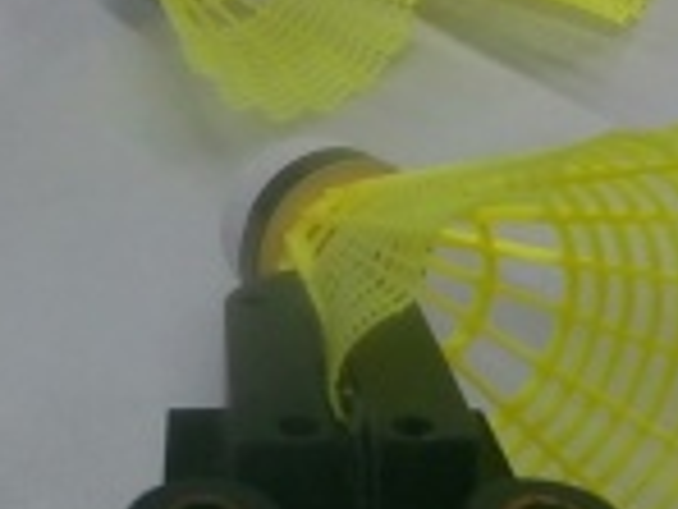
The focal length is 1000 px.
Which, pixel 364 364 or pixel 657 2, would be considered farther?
pixel 657 2

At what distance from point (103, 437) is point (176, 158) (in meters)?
0.07

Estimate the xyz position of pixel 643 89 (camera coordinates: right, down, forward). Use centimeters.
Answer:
(6.1, -3.3, 21.2)

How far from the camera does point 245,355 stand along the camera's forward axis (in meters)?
0.09

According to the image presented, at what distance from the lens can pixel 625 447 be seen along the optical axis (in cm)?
14.1

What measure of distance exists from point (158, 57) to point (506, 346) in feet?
0.38

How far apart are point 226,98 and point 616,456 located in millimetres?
106

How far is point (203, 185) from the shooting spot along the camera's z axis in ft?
0.65

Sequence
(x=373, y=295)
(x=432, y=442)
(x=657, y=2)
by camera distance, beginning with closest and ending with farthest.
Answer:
(x=432, y=442), (x=373, y=295), (x=657, y=2)

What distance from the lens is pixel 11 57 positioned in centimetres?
23.6

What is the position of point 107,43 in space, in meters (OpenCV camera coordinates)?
(-0.056, -0.051, 0.237)

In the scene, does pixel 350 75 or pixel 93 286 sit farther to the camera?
pixel 350 75

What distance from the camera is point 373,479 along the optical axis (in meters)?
0.08

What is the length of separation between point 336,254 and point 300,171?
3.4cm

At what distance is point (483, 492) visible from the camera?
76 millimetres

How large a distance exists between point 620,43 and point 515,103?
0.03 metres

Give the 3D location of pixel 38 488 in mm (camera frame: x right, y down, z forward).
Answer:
(-47, 37, 152)

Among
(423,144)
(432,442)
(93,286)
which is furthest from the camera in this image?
(423,144)

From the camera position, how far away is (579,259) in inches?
6.06

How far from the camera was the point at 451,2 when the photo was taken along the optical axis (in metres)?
0.24

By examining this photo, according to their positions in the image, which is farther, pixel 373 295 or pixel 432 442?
pixel 373 295

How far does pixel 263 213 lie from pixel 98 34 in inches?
4.52

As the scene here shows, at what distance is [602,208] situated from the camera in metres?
0.15
